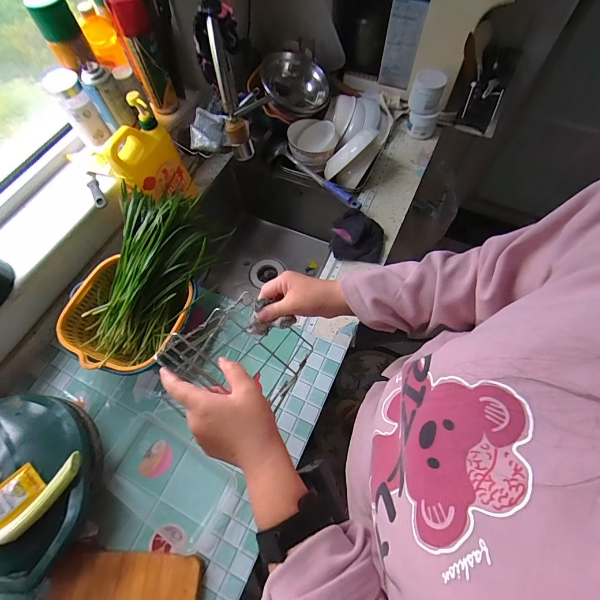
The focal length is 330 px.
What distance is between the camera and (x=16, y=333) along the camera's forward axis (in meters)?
0.68

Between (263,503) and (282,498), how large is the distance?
1.8cm

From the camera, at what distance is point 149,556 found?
552mm

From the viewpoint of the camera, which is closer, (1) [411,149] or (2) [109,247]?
(2) [109,247]

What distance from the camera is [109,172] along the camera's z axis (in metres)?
0.72

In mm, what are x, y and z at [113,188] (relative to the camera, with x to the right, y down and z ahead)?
(-412, -246, 728)

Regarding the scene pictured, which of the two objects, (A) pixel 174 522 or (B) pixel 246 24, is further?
(B) pixel 246 24

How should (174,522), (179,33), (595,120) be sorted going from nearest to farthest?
(174,522), (179,33), (595,120)

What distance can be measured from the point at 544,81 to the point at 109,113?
124.6 centimetres

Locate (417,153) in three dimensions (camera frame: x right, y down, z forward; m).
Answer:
(0.332, -0.412, 0.926)

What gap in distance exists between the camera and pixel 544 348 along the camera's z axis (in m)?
0.19

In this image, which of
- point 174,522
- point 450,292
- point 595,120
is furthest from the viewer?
point 595,120

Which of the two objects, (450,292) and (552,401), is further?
(450,292)

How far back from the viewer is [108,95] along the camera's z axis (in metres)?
0.65

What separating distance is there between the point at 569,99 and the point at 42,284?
1639mm

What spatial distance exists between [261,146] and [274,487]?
2.830 ft

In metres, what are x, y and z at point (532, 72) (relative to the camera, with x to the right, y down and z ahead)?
(0.691, -0.676, 0.979)

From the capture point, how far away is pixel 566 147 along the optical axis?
129.6 cm

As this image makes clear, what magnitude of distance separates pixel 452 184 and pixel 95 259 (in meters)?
1.03

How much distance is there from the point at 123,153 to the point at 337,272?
0.53 metres

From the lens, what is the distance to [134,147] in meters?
0.68

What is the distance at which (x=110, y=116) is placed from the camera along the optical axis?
68.2 centimetres

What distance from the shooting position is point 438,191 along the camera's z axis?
1033 mm
